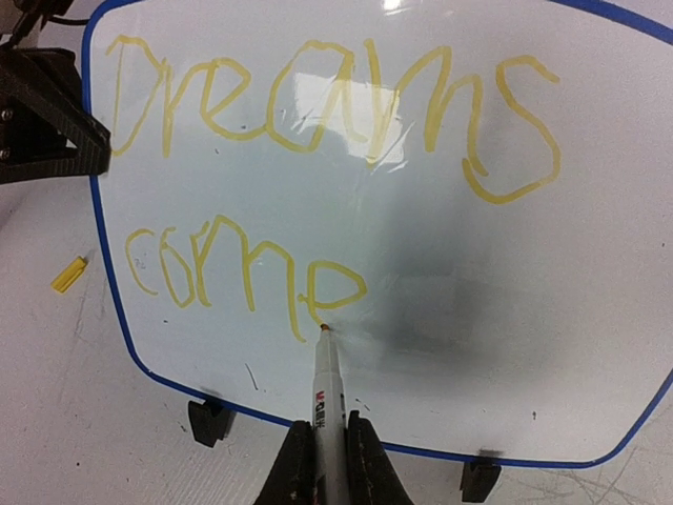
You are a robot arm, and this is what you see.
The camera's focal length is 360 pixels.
Q: What is the depth value of the point at (93, 157) (m)?
A: 0.141 metres
Q: What is the depth value of the point at (247, 77) (m)?
A: 0.115 metres
Q: What is the depth value of the point at (298, 483) (m)?
A: 0.063 metres
Q: What is the depth value of the point at (525, 159) (m)?
A: 0.103 metres
Q: What is the depth value of the point at (351, 368) (m)?
A: 0.156 metres
